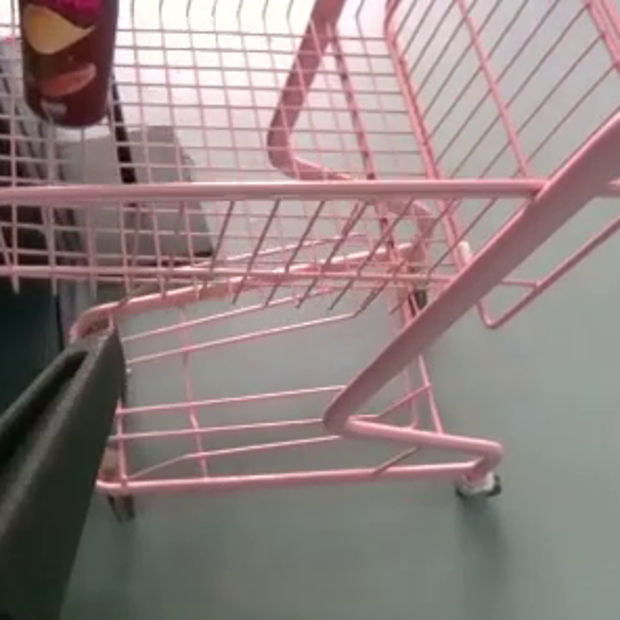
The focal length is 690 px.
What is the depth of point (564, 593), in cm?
110.6
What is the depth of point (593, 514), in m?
1.166
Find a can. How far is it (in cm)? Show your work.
Location: (68, 59)
Opposite edges: (24, 64), (112, 64)
Size in the image = 112 − 24 = 88 px
Real size ≈ 6.2 cm
Depth = focal length × real size ÷ size in the image = 690 × 6.2 ÷ 88 = 48.6 cm
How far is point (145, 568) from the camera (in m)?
1.008
